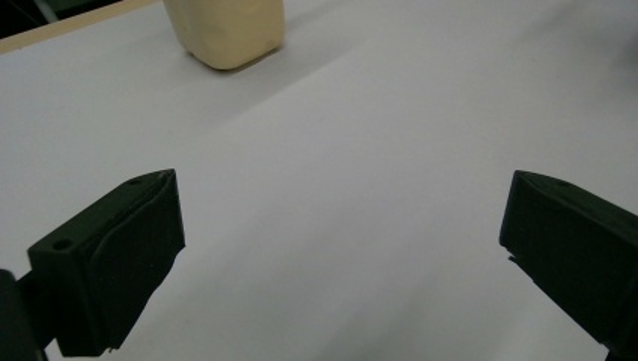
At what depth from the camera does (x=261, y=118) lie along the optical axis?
9.52 inches

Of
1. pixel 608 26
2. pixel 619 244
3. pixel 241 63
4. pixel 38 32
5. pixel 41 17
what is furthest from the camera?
pixel 41 17

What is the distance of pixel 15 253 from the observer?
0.173 metres

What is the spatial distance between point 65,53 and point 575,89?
17.85 inches

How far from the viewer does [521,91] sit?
0.256 m

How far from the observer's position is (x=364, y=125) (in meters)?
0.235

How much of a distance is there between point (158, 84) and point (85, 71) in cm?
7.8

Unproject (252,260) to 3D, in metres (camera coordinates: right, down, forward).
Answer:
(-0.035, 0.042, 0.169)

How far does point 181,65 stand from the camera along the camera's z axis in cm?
29.2

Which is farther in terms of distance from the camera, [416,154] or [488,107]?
[488,107]

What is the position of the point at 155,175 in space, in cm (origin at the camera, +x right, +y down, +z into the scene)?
(-4.4, -0.1, 8.8)

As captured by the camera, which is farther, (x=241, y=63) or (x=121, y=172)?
(x=241, y=63)

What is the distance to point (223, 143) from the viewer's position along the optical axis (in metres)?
0.225

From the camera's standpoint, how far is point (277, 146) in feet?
0.729

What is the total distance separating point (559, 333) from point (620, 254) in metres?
0.110

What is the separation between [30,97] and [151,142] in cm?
13.0

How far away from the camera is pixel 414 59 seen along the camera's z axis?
289 mm
